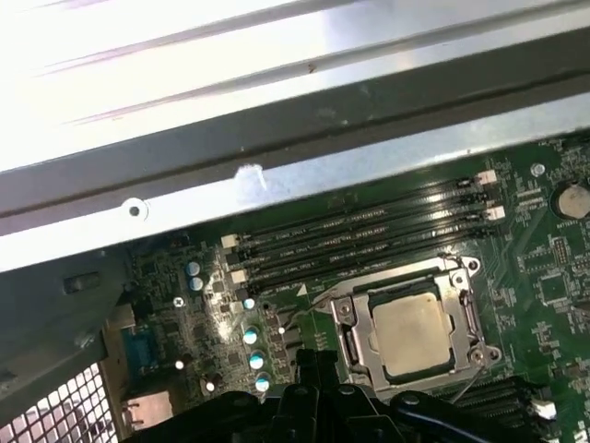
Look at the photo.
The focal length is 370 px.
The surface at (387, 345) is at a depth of 21.2 centimeters.
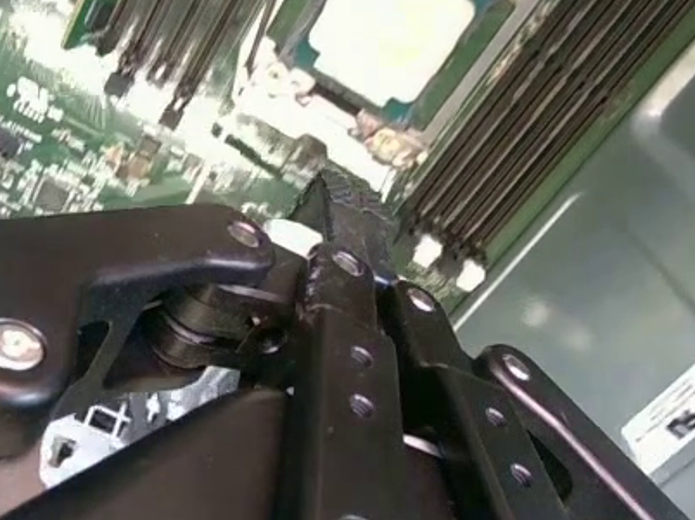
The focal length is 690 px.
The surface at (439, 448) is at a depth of 9.5 centimeters.
